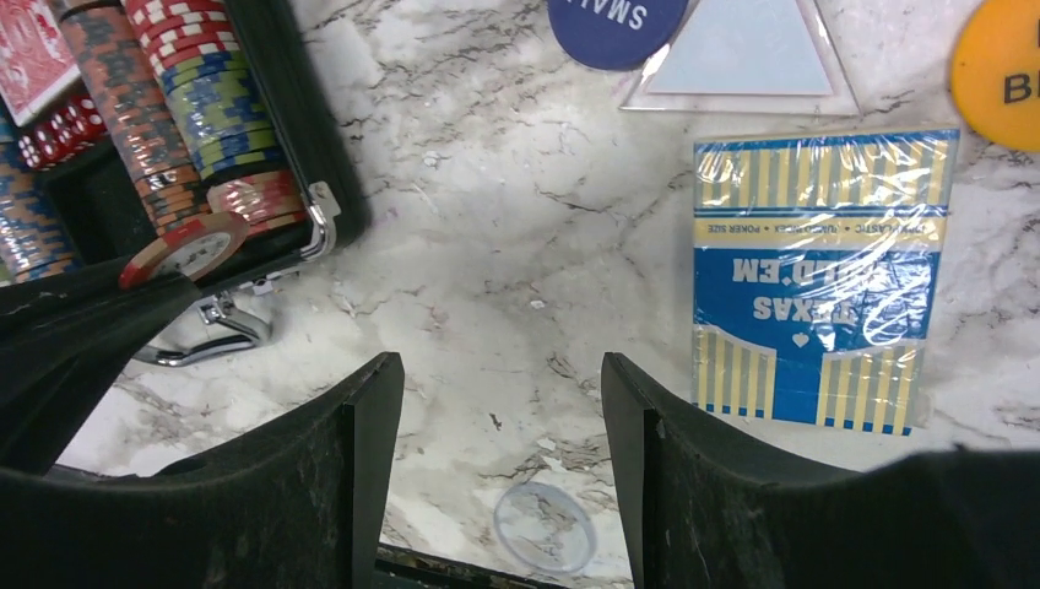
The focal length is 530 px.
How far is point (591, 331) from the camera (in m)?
0.215
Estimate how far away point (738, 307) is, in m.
0.167
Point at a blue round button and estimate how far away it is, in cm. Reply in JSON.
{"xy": [612, 31], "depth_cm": 16.9}
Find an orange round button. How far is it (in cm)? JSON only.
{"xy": [995, 76], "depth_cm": 13.9}
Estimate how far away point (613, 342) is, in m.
0.213
